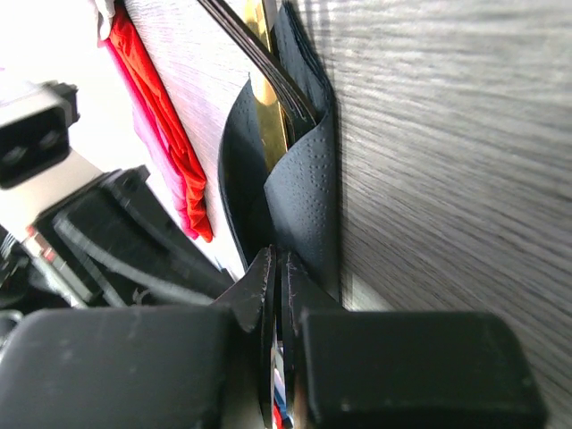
**Question:** Find the distance between the surface at <240, 62> and the camera. Reply in plain English.
**Answer:** Looks like 128 mm.

**Question:** Estimate the distance from the camera to the surface at <213, 248>. Reply in plain English.
**Answer:** Roughly 677 mm.

**Question:** At what distance from the camera does the surface at <154, 103> appear? Reply in plain English.
**Answer:** It's 345 mm away.

**Question:** depth of the surface at <286, 213>
Reply in plain English.
**Answer:** Its depth is about 118 mm.

**Question:** Could you tell me how far apart the surface at <144, 37> and the surface at <286, 213> really are? Reply in plain English.
**Answer:** 280 mm

